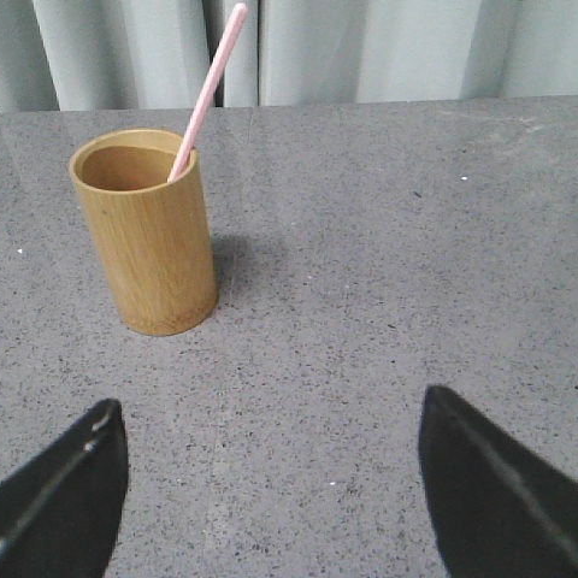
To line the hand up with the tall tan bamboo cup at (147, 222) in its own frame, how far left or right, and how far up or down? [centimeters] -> left by 7.9, down by 2.7
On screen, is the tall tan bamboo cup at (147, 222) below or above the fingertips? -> above
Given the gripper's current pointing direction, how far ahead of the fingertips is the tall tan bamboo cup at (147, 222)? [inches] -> 10.1
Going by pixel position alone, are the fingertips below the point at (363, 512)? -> no
